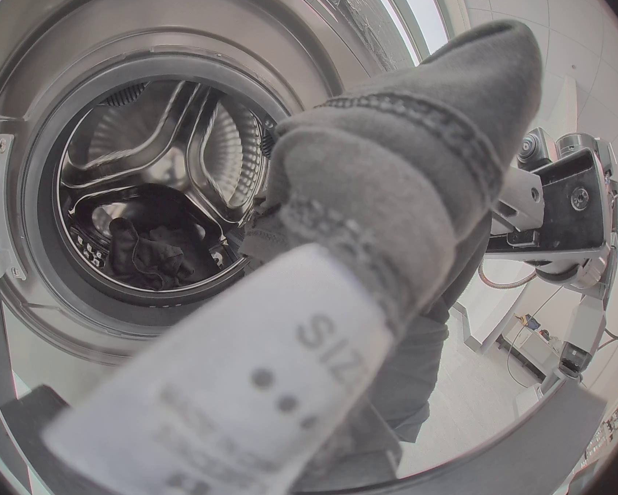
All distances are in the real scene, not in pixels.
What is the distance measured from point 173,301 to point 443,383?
4.151ft

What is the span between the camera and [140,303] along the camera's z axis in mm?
204

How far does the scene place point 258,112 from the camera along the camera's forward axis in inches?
6.06

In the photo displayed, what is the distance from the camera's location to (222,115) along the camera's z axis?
352 millimetres

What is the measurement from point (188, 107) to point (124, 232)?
0.914ft

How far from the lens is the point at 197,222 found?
1.462 feet

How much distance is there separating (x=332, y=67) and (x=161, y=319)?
14.82 inches

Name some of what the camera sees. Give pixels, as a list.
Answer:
- white label (242,379)

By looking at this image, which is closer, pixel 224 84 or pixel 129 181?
pixel 224 84

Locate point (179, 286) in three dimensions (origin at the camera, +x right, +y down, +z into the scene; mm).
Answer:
(-216, 69, 276)

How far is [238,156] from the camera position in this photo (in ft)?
1.479

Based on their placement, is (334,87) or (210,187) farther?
(210,187)

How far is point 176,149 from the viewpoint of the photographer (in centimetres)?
30.8

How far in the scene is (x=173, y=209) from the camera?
0.382m

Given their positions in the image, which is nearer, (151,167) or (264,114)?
(264,114)

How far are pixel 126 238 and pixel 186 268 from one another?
0.424 ft

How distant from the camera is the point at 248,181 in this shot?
50.4cm

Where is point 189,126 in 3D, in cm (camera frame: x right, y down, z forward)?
(-24.6, -24.7, 30.3)
